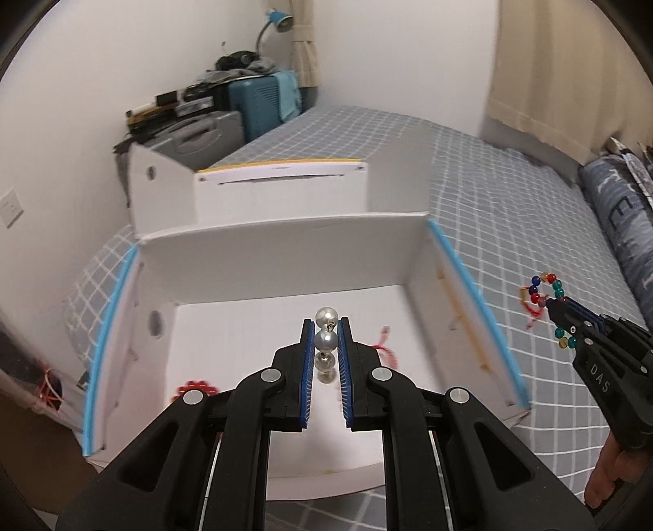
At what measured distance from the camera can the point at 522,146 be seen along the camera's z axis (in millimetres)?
806

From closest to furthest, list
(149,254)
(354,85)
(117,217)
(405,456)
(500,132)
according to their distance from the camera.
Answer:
(405,456) < (149,254) < (117,217) < (500,132) < (354,85)

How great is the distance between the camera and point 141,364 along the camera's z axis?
19.6 centimetres

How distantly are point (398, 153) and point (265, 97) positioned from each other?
2.623 ft

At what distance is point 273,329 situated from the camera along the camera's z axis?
0.966 feet

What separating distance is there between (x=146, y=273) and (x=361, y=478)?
31.7 cm

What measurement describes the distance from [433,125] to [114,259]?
1235 mm

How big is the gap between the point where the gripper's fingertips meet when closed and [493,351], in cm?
15.1

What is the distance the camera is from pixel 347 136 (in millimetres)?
846

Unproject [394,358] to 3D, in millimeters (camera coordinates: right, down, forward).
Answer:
(81, 106, 274)

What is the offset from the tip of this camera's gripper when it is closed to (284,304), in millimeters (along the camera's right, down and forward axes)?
(-52, 13, 189)

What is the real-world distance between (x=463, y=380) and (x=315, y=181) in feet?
1.35

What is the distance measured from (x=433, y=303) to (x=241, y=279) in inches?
9.00

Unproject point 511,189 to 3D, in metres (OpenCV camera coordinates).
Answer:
(0.653, -0.274, 0.667)

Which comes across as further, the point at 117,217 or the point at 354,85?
the point at 354,85

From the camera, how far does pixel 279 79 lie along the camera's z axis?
85.0cm

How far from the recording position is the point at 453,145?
83.6 centimetres

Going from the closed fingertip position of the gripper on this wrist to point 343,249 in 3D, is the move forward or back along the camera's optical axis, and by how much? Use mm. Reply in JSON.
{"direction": "forward", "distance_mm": 153}

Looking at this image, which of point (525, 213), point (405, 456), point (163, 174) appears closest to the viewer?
point (405, 456)

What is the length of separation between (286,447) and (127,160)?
82.2 cm

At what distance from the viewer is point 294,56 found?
849 millimetres

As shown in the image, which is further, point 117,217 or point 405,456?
point 117,217

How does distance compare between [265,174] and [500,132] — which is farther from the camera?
[500,132]

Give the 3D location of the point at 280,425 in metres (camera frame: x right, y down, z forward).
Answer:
(-0.013, 0.044, 0.060)

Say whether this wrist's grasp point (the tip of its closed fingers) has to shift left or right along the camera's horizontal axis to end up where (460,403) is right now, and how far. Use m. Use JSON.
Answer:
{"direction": "right", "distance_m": 0.038}

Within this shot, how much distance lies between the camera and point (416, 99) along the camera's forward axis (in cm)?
91.7

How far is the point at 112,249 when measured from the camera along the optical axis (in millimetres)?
373
